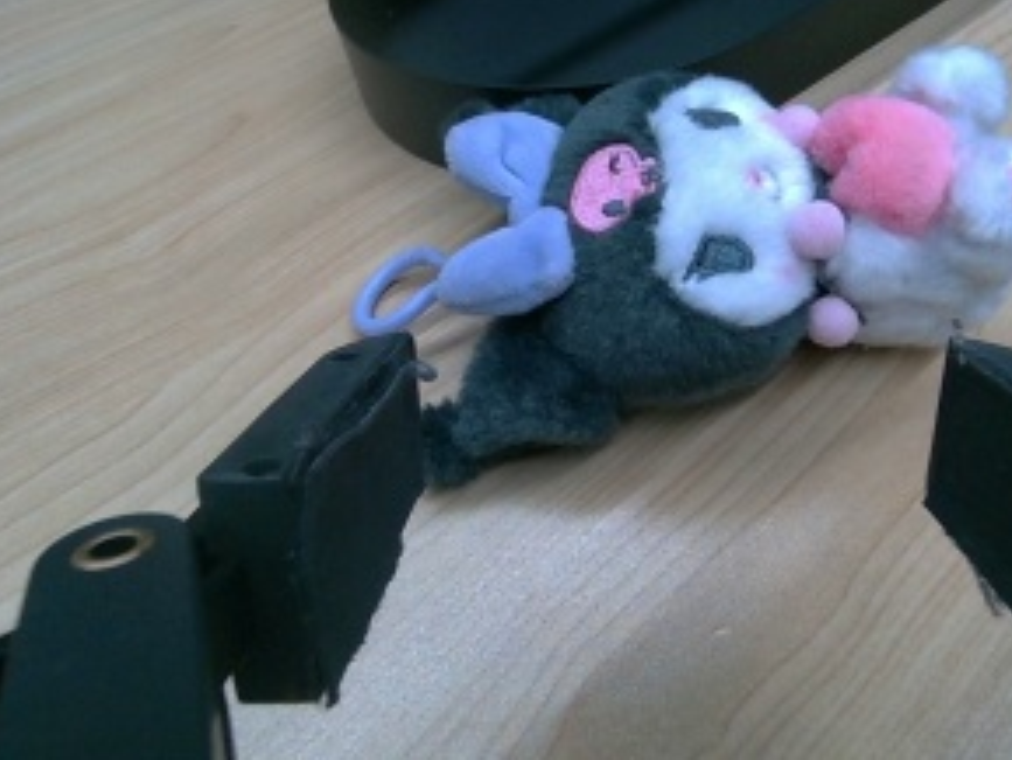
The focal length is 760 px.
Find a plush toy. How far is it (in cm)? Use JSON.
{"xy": [943, 190], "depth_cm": 13.5}
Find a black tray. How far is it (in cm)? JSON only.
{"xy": [502, 12], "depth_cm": 27.4}
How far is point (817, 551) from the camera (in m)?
0.143
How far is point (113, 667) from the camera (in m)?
0.052
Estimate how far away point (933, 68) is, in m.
0.144
